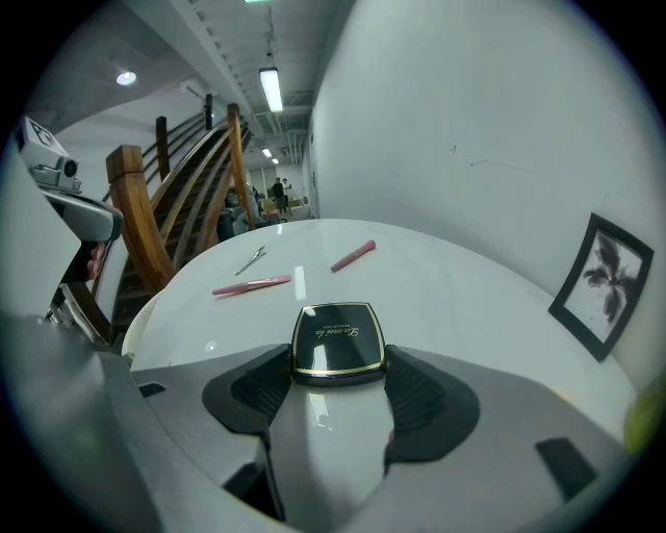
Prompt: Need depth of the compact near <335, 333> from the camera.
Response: 104 mm.

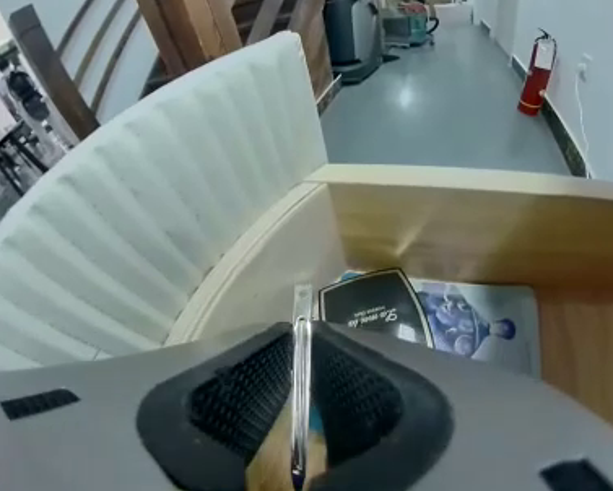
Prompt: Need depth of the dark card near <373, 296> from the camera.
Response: 165 mm.

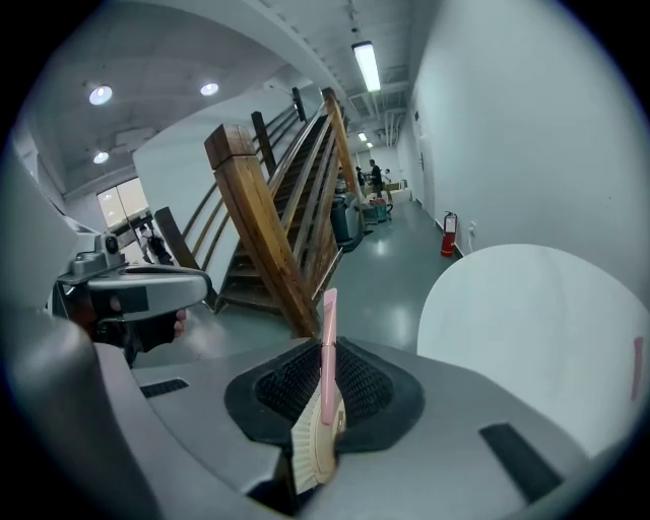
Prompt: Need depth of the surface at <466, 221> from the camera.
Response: 1104 mm.

